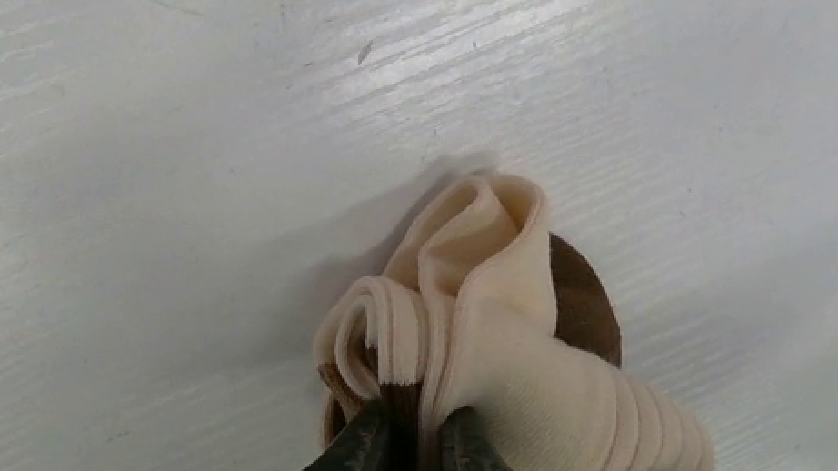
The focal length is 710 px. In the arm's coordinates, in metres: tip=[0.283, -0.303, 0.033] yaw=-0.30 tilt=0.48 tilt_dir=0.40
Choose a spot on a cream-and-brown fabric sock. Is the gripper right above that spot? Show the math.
Cream-and-brown fabric sock: at (488, 317)
Where the gripper would land: (386, 358)
Offset right in the image ≈ 0.013 m
Offset up in the image ≈ 0.024 m
Image right, in the arm's axes = (cos(yaw), sin(yaw)) = (cos(-0.30), sin(-0.30)) = (0.955, -0.296)
Image up, in the arm's axes = (-sin(yaw), cos(yaw)) = (0.296, 0.955)
Move = offset right * image right + offset up * image up = 0.013 * (0.955, -0.296) + 0.024 * (0.296, 0.955) = (0.020, 0.019) m
New position = tip + move = (0.283, -0.303) + (0.020, 0.019) = (0.303, -0.284) m
Length of the move = sqrt(0.020^2 + 0.019^2) = 0.028 m
Lined up (within 0.02 m)? 0.028 >= 0.02, so no
